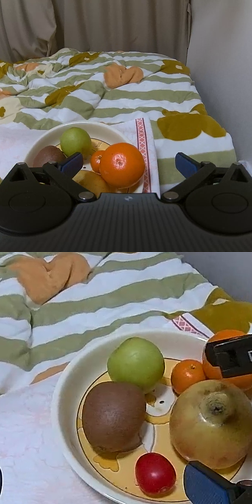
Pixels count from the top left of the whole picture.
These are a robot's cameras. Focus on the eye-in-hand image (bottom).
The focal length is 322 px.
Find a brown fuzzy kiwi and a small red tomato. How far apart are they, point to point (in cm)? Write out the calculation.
Brown fuzzy kiwi: pixel (114, 417), depth: about 25.5 cm
Small red tomato: pixel (155, 472), depth: about 23.3 cm
Offset across the image: about 5.0 cm
Depth offset = 25.5 - 23.3 = 2.2 cm
Distance = sqrt(offset across the image^2 + depth offset^2) = sqrt(5.0^2 + 2.2^2) = 5.5 cm
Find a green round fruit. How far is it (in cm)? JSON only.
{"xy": [135, 362], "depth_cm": 28.3}
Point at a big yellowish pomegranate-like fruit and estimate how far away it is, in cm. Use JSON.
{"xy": [213, 425], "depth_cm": 22.3}
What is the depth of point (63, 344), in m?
0.667
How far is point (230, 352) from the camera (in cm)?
17.1
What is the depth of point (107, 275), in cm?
81.9
